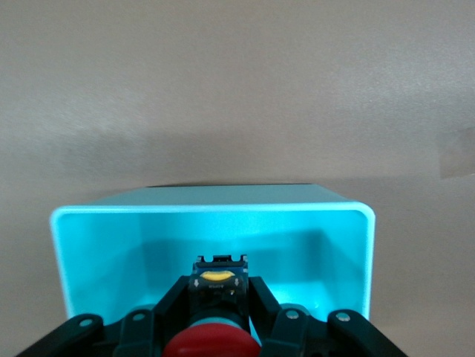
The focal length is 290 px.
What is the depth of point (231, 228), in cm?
20.3
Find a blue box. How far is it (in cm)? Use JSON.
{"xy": [124, 245], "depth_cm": 18.7}
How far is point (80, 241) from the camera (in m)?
0.147
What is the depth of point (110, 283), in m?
0.172
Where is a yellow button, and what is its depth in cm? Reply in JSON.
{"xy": [221, 275], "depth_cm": 13.5}
